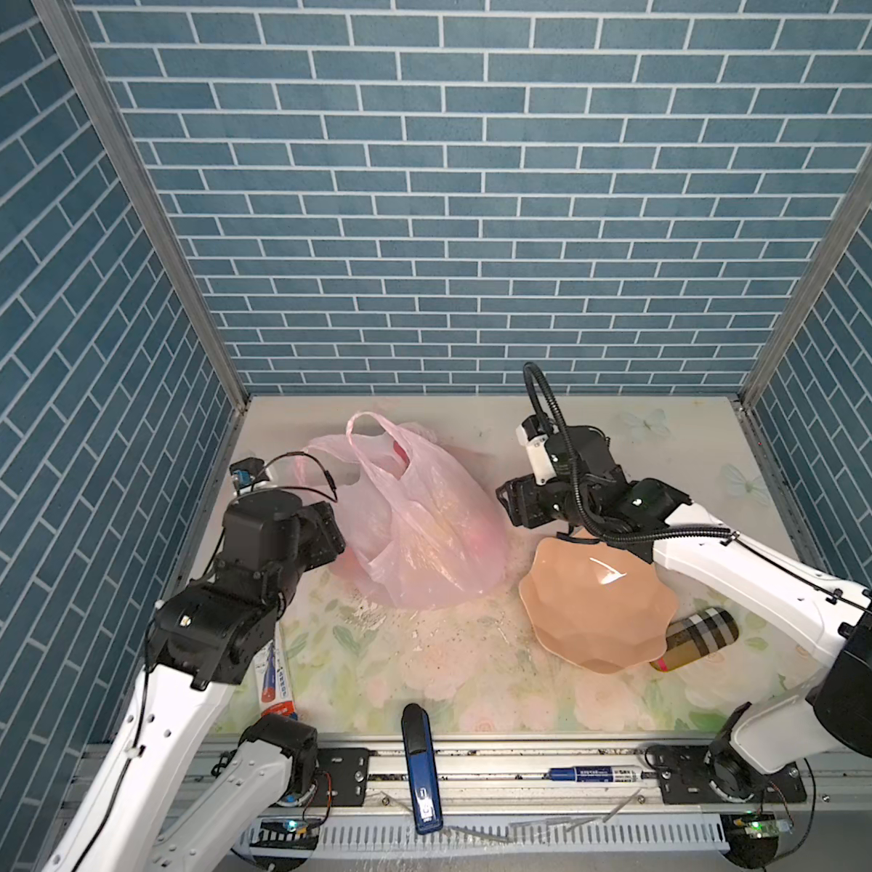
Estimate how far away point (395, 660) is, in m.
0.859
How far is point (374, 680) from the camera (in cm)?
83.8
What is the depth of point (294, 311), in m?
1.094
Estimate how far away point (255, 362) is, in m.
1.201
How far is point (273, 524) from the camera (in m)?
0.496
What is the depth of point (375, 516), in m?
0.858
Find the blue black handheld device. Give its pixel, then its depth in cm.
(416, 732), 77.4 cm
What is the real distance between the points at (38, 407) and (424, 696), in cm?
67.0
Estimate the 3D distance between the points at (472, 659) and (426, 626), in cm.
9.3
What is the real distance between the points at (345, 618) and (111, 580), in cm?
36.2
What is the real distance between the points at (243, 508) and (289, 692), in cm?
46.2
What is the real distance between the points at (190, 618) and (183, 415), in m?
0.705
